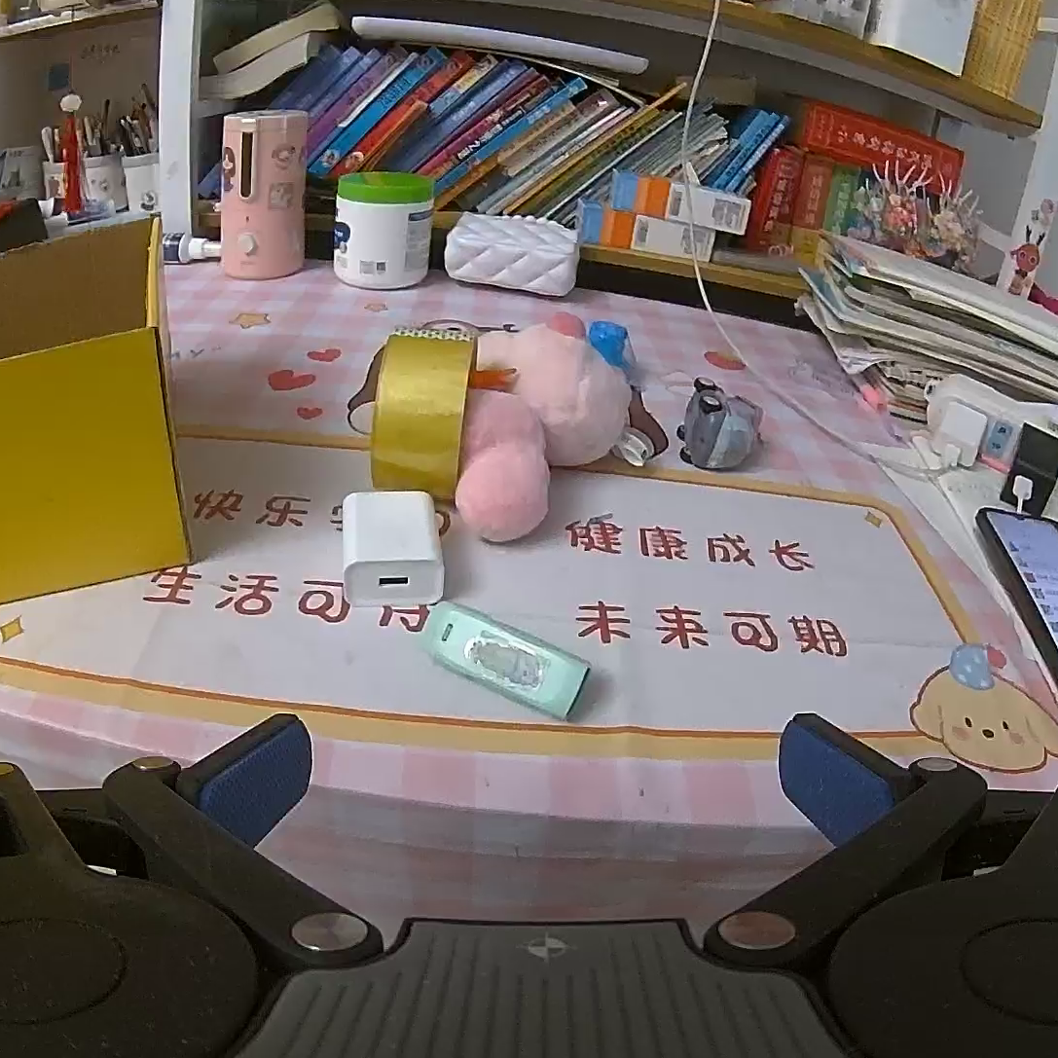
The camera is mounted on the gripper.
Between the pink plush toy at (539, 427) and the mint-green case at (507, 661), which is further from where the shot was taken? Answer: The pink plush toy.
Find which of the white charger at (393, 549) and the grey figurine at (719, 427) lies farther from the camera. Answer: The grey figurine.
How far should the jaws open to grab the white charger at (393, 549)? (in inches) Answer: 1.7 inches.
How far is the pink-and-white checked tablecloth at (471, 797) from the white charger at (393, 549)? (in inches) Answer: 4.5 inches.
